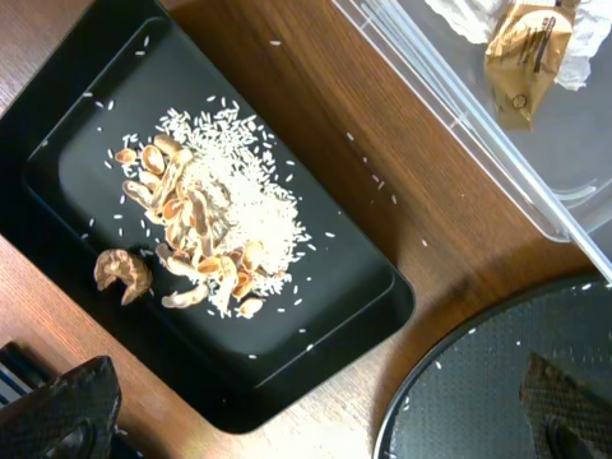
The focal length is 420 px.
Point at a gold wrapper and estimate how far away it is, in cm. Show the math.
Position in the image: (533, 32)
Endpoints: (488, 45), (557, 70)
Span in the image = sqrt((557 - 488)^2 + (70 - 45)^2) = 73 px
True span: about 4.1 cm
Distance from the camera = focal length * true span / span in the image = 420 * 4.1 / 73 = 23.6 cm
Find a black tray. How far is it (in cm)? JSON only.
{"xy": [40, 185], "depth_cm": 30.5}
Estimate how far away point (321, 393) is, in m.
0.345
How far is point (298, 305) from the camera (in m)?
0.321
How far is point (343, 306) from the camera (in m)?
0.319
